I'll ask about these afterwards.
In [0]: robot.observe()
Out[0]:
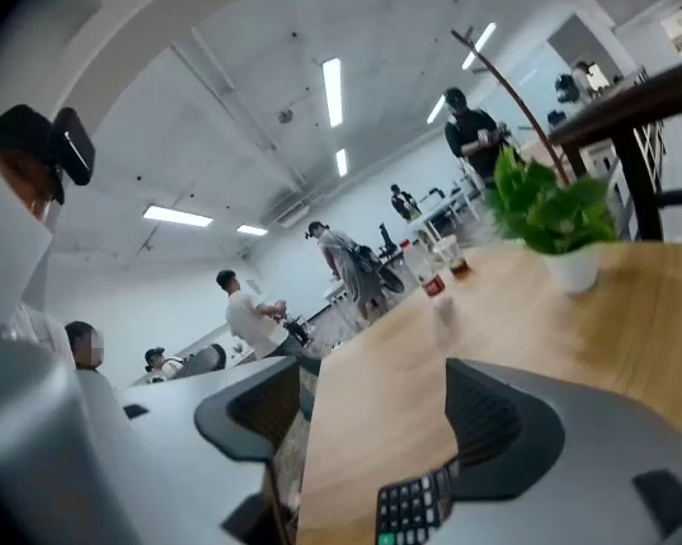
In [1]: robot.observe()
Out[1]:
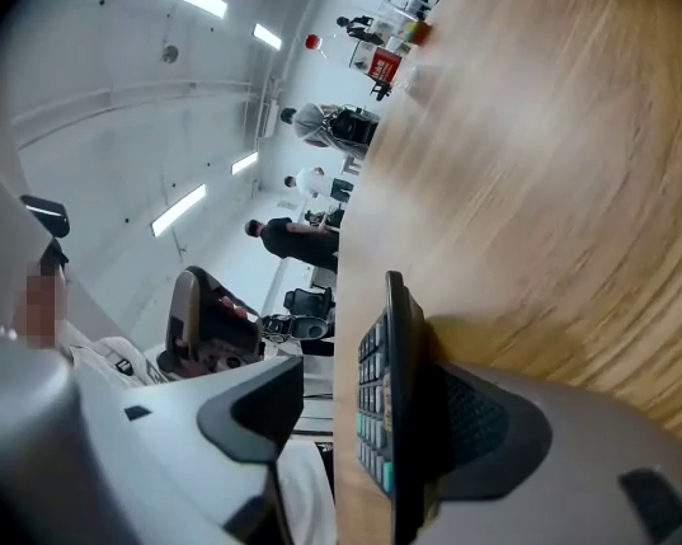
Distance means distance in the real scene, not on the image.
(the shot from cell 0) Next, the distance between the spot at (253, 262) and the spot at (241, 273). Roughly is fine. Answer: 2 ft.
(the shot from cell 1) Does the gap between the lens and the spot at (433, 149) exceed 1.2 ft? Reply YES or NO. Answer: NO.
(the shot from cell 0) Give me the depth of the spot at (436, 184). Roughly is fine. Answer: 18 ft.
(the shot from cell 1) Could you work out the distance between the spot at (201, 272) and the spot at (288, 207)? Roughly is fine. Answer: 20 ft.
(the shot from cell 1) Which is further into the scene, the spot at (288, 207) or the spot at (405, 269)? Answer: The spot at (288, 207).
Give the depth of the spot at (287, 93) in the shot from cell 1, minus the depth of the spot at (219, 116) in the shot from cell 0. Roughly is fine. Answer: 6 ft.
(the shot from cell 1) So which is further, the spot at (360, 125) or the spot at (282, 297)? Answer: The spot at (282, 297).
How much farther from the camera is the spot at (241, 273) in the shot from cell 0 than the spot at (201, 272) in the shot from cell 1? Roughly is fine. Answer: 18 ft.
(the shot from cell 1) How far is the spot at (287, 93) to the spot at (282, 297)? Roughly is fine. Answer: 17 ft.
